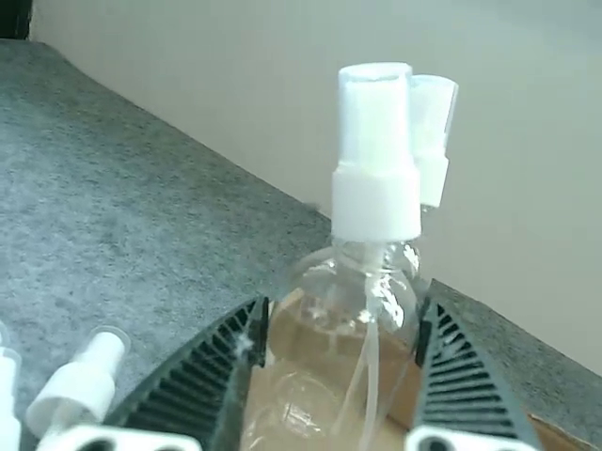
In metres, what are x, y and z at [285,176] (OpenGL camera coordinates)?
(-0.025, 0.048, -0.410)

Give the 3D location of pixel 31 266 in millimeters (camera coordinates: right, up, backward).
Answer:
(-138, -20, -210)

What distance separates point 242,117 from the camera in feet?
1.379

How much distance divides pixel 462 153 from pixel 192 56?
286 millimetres

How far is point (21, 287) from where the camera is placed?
0.197 meters

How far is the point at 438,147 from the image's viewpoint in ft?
0.457

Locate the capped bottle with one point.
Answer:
(343, 357)

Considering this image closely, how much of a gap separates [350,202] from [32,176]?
0.839 ft

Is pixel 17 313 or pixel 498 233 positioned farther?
pixel 498 233

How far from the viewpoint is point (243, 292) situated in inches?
9.86

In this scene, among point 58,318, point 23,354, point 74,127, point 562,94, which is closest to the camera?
point 23,354

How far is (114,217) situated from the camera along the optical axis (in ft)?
0.891

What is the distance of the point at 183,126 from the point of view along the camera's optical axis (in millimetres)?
458

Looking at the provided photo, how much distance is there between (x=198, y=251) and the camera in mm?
272

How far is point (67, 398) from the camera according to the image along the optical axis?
5.31 inches

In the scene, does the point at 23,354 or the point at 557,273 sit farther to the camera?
the point at 557,273

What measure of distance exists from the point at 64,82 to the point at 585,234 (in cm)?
51.2

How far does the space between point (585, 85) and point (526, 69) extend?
3.9 centimetres
